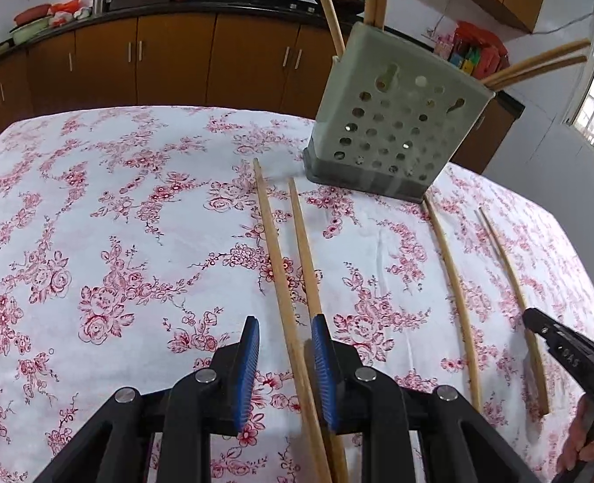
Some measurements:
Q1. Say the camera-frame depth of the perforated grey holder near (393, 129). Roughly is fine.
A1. 0.20 m

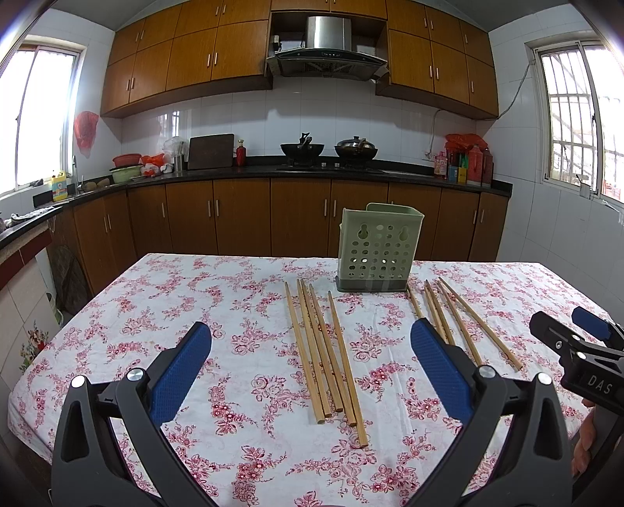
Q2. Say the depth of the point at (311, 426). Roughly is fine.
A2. 0.18 m

